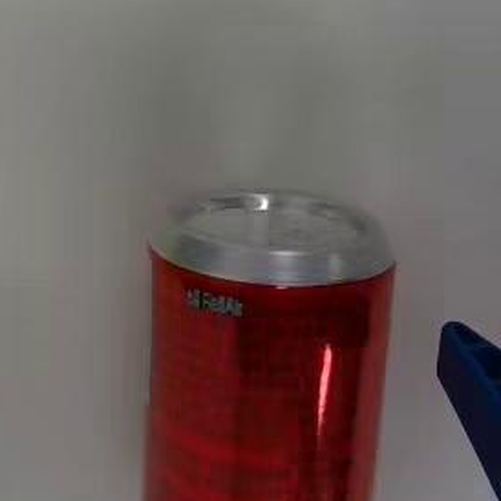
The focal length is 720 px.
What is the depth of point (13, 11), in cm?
18.4
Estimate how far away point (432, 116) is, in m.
0.166
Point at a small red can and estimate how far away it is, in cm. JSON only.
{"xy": [267, 454], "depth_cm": 13.9}
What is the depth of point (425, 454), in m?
0.177
